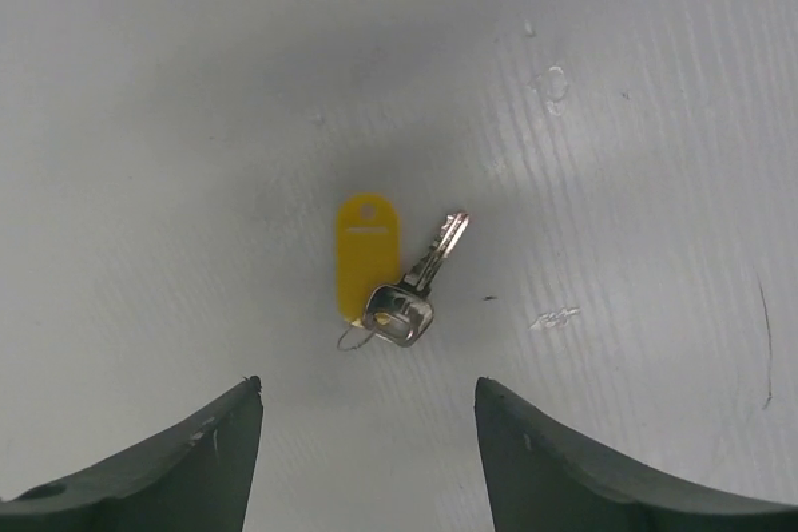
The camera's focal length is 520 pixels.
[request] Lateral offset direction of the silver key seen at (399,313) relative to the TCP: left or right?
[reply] Right, I think.
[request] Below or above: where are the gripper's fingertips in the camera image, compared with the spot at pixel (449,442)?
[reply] In the camera image, the gripper's fingertips are above the spot at pixel (449,442).
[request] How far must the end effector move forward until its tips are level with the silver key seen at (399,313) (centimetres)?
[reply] That'd be 4.5 centimetres.
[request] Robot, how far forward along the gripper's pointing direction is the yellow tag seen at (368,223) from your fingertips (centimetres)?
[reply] It's 6.3 centimetres.
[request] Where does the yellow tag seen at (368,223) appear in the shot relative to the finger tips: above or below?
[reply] The yellow tag seen at (368,223) appears above the finger tips in the shot.
